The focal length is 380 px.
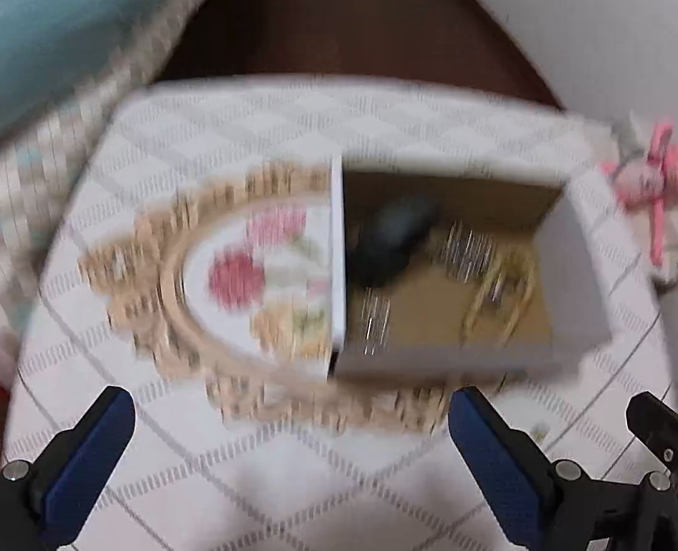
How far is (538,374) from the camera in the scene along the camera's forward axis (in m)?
0.24

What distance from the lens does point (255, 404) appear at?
21.9 centimetres

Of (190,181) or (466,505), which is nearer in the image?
(466,505)

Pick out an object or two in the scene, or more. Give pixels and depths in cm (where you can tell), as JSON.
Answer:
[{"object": "open white cardboard box", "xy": [578, 259], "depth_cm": 22.6}, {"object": "gold chain", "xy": [504, 291]}, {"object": "dark pouch", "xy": [389, 238], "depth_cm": 22.4}, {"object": "pink plush toy", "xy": [653, 179]}]

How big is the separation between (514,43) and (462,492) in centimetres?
158.9

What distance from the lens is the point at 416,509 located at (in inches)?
7.71

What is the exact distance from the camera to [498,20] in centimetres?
129.2

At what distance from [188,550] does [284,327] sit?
0.16 m

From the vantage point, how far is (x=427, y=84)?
110.7cm

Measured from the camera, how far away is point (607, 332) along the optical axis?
0.19 metres

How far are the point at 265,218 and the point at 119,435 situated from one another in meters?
0.22

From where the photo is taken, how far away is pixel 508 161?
0.34 meters

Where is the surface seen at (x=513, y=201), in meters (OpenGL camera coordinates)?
(0.128, 0.053, -0.253)

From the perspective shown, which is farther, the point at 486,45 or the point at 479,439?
the point at 486,45

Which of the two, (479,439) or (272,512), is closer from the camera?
(479,439)

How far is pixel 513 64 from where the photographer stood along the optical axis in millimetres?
1252

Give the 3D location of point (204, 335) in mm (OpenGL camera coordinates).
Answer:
(-88, -40, -237)

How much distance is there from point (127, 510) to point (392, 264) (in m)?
0.23
